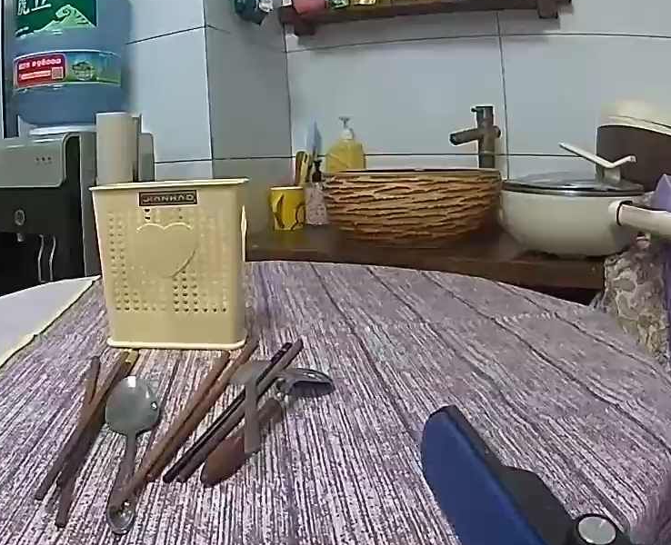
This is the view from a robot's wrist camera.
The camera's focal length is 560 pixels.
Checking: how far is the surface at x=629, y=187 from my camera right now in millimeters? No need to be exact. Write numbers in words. eight hundred seventy-five millimetres
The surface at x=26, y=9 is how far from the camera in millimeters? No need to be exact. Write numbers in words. nine hundred fifty-three millimetres
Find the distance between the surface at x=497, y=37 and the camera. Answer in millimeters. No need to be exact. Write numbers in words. one thousand two hundred fifty-nine millimetres
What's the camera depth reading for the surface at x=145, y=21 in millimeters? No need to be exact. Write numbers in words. one thousand one hundred forty-three millimetres
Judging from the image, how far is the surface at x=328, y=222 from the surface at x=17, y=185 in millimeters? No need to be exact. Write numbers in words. seven hundred twenty-four millimetres
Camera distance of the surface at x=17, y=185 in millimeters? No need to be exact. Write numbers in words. nine hundred ninety-five millimetres
